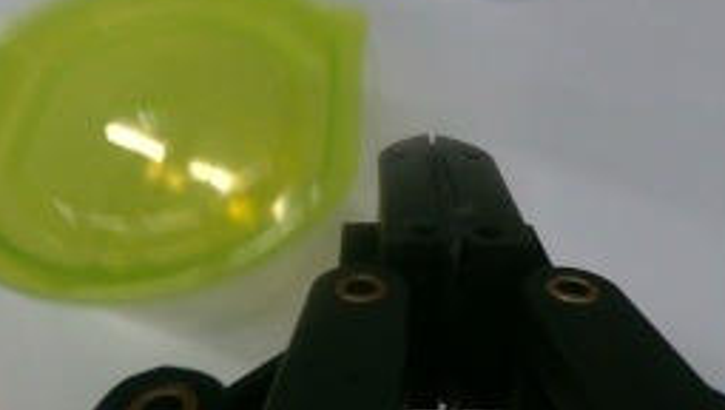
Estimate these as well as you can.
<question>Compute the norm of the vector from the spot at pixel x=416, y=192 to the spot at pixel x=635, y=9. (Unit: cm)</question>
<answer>21.8cm</answer>
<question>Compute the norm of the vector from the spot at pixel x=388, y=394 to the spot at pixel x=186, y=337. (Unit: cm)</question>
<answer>14.2cm</answer>
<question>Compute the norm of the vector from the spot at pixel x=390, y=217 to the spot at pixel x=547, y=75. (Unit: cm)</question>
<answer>17.7cm</answer>
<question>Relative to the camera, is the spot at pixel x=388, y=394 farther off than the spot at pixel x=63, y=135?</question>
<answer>no</answer>
